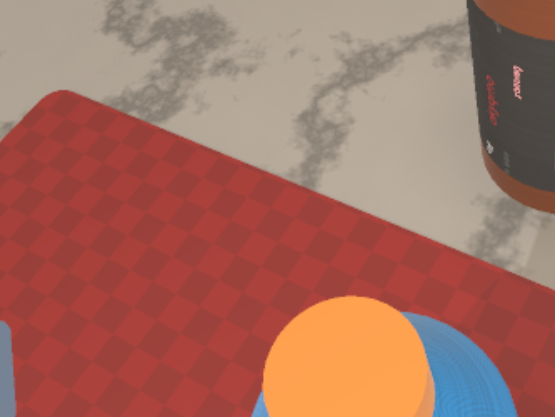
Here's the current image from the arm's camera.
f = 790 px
In the actual world, the spot at pixel (387, 70) is how far from the spot at pixel (79, 311)?
166 mm.
From where this photo was taken, how far away is the spot at pixel (359, 42)?
369 mm.
Please report the distance between the lens and the spot at pixel (407, 44).
360 mm.
Tell me the distance between the spot at pixel (402, 339) and the spot at pixel (532, 337).
143 mm.
Looking at this photo, would you say the spot at pixel (402, 339) is nearer to the camera than the spot at pixel (387, 70)? (yes/no)
Yes.
ok so the spot at pixel (79, 311) and the spot at pixel (229, 12), which one is further away from the camera in this shot
The spot at pixel (229, 12).
the depth at the spot at pixel (532, 337)?
269 mm.
Tell me the distance between the spot at pixel (359, 42) and the spot at pixel (229, 12).
75 mm.
